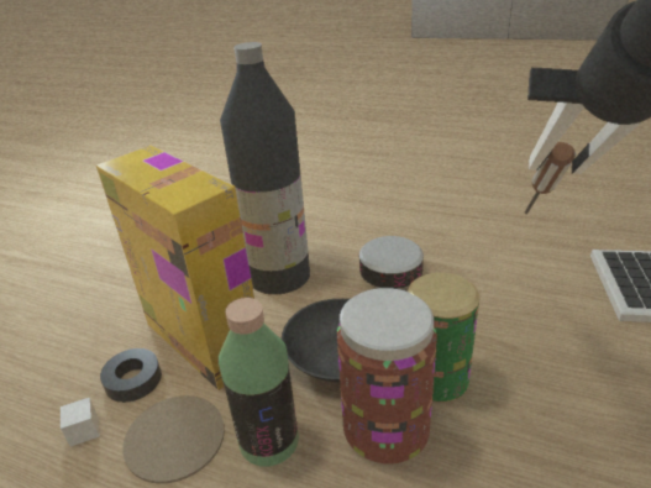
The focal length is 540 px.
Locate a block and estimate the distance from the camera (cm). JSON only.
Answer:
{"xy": [79, 421], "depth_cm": 52.1}

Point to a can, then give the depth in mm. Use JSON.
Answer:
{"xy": [390, 262], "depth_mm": 703}

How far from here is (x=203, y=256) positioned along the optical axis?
1.634ft

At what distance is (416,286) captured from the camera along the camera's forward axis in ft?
1.708

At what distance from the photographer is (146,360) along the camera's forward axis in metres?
0.601

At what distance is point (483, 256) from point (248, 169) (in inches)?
14.02

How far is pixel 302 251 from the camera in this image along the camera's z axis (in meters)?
0.704

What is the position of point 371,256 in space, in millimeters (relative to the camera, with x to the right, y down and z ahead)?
(60, 16, 717)

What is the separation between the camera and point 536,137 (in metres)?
1.081

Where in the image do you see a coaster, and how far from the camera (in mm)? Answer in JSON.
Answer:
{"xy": [173, 439], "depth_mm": 528}

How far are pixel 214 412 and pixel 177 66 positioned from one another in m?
1.452

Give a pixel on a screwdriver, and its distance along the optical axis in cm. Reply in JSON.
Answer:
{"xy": [551, 171], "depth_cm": 46.8}

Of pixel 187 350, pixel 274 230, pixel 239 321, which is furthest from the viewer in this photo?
pixel 274 230

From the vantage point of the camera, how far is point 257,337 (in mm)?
436

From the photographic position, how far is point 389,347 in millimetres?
418

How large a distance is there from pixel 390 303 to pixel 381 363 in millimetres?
57

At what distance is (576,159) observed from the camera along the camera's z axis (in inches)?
18.51

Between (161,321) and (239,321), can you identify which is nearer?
(239,321)

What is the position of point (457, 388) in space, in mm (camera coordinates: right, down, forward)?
(132, 145, 544)

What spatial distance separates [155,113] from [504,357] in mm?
1097
